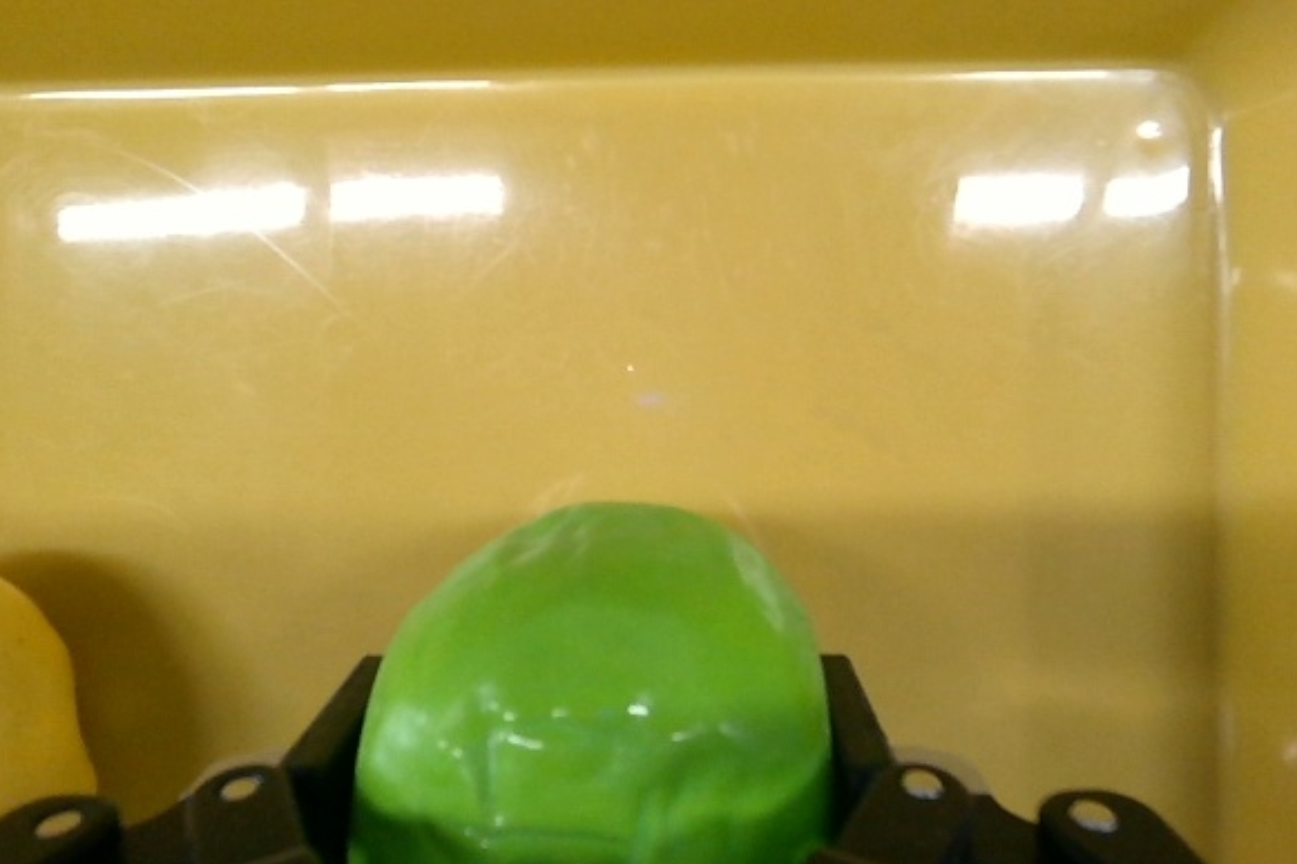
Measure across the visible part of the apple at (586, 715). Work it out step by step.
Real size ≈ 6.4 cm
Edge pixels: (367, 715), (829, 715)
Size in the image = 829 − 367 = 462 px
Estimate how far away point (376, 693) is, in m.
0.12
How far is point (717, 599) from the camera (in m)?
0.12
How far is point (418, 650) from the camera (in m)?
0.12
